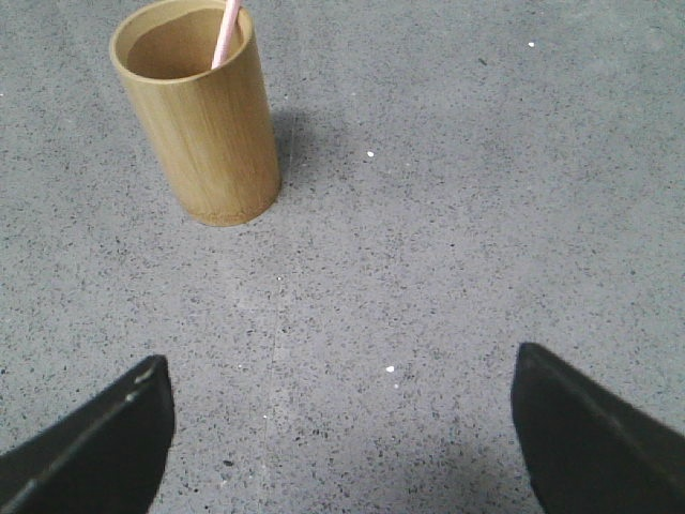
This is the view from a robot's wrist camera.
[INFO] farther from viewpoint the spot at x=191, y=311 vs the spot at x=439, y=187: the spot at x=439, y=187
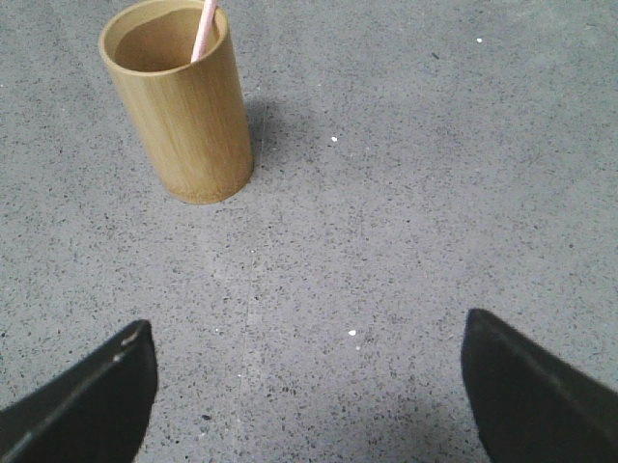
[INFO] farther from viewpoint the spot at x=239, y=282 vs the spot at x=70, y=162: the spot at x=70, y=162
